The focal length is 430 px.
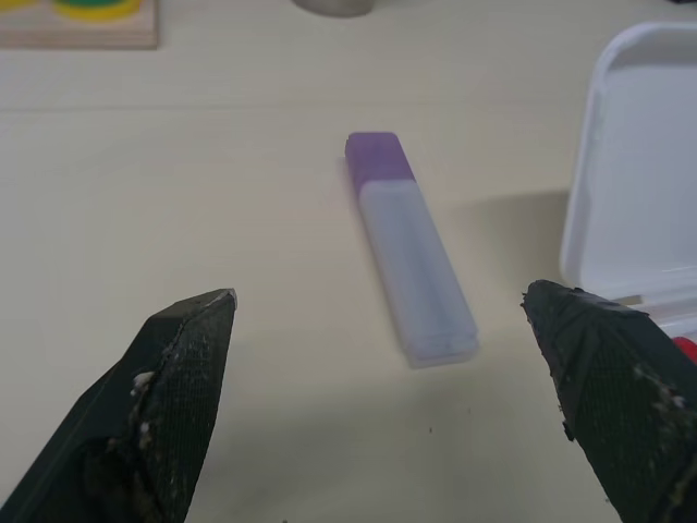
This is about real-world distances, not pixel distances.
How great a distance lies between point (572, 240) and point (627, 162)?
0.032 meters

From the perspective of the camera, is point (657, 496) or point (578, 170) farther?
point (578, 170)

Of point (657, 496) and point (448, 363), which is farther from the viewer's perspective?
point (448, 363)

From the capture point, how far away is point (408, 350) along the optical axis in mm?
145

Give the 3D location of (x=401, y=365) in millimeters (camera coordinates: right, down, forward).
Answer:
(18, 35, 147)

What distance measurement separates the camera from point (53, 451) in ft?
0.182

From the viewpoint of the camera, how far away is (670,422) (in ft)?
0.192

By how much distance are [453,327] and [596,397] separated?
0.071m

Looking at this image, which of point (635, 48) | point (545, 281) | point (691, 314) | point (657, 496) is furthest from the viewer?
point (691, 314)

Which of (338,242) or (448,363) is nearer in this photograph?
(448,363)

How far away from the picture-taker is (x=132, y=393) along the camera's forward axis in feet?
0.199

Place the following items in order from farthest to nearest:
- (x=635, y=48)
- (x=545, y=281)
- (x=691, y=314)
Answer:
1. (x=691, y=314)
2. (x=635, y=48)
3. (x=545, y=281)

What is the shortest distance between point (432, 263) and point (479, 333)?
0.102ft

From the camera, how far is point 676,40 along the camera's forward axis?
0.126 meters

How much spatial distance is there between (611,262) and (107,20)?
0.315m

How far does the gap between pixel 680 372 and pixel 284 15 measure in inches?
13.81

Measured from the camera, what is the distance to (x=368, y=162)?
0.189 metres

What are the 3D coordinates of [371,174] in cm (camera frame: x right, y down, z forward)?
(1.0, -3.8, 18.5)

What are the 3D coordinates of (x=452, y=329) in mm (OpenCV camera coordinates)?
(35, 22, 144)

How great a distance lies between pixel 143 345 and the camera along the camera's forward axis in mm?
69

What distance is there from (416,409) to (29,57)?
0.298 meters

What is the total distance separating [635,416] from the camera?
6.5 centimetres

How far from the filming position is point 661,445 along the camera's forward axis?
0.197ft
